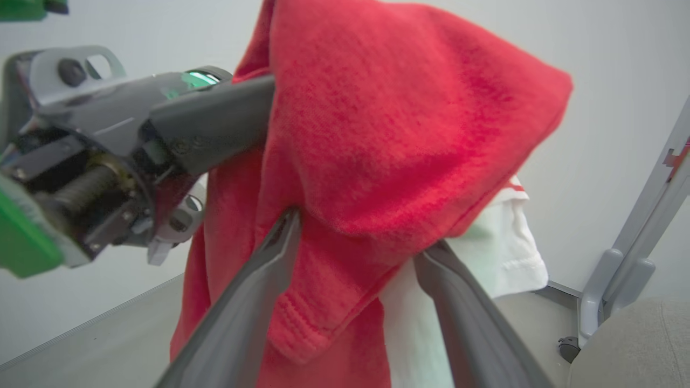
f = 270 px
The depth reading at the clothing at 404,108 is eighty-three millimetres.
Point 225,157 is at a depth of one hundred two millimetres.
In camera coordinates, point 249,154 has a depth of one hundred twelve millimetres.
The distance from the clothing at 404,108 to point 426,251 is forty-six millimetres.
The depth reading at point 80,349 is six hundred thirty millimetres.
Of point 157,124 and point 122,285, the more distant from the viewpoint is point 122,285.
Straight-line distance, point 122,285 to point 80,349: one hundred seventy-three millimetres.
